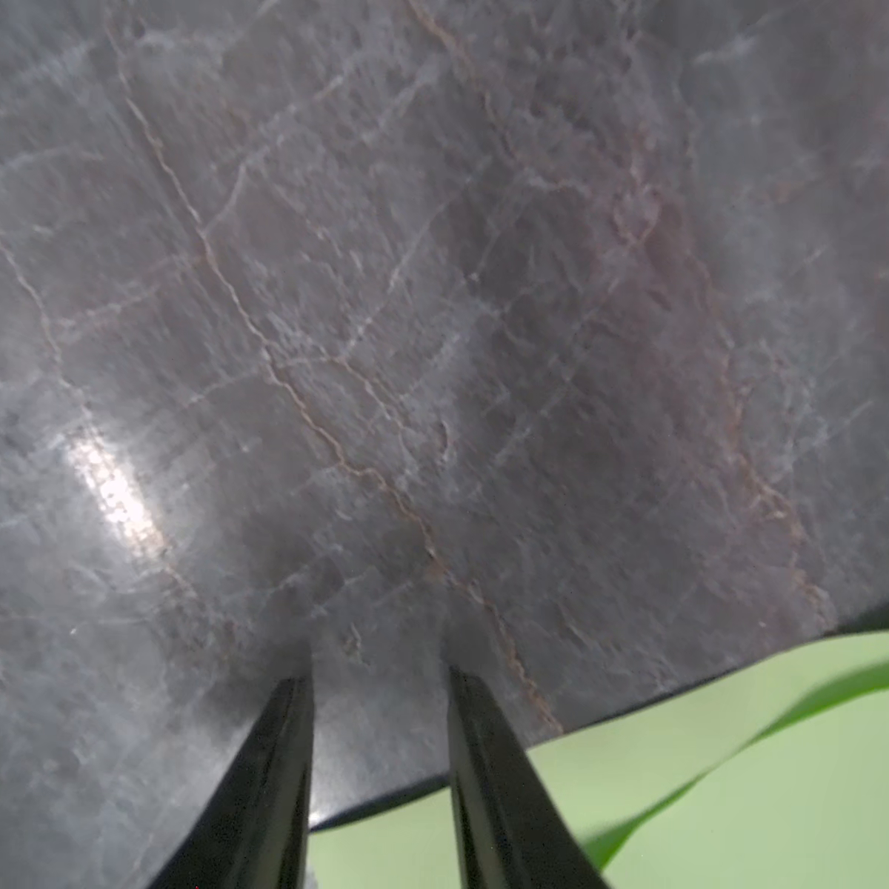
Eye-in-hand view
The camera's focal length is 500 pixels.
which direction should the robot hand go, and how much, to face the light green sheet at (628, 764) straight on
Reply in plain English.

Getting the TCP in line with the light green sheet at (628, 764) takes 5.5 centimeters to the right and 1.9 centimeters down.

